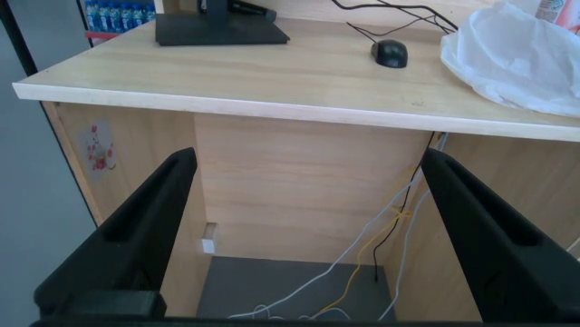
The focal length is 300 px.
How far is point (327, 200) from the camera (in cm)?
101.2
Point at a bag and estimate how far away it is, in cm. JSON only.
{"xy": [517, 54], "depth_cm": 34.7}
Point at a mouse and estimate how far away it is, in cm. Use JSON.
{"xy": [391, 54], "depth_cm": 45.7}
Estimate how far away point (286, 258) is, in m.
1.22
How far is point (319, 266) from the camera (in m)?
1.19
